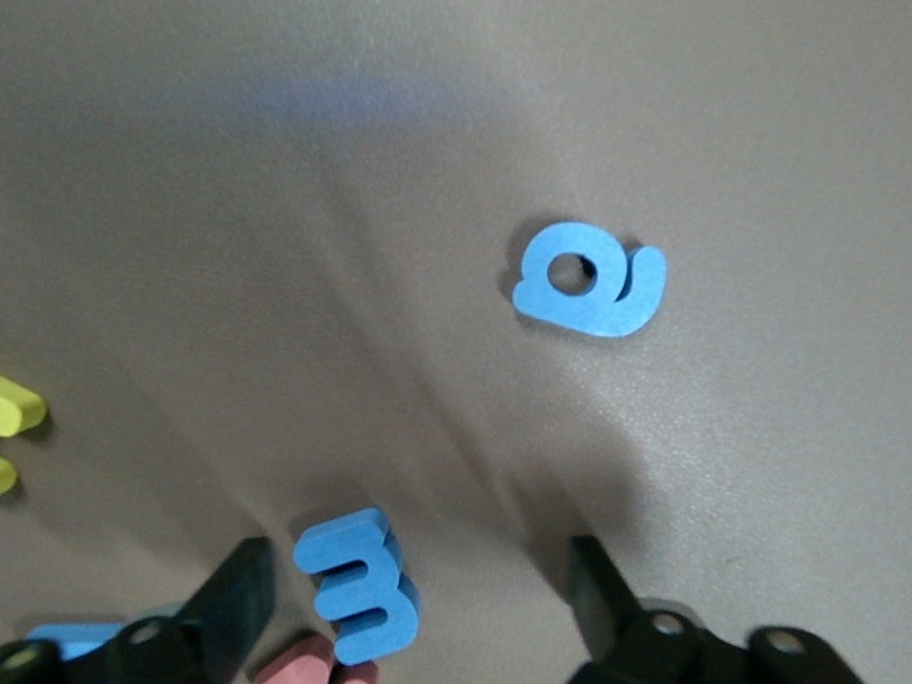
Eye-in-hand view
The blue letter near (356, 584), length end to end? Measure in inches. 1.5 inches.
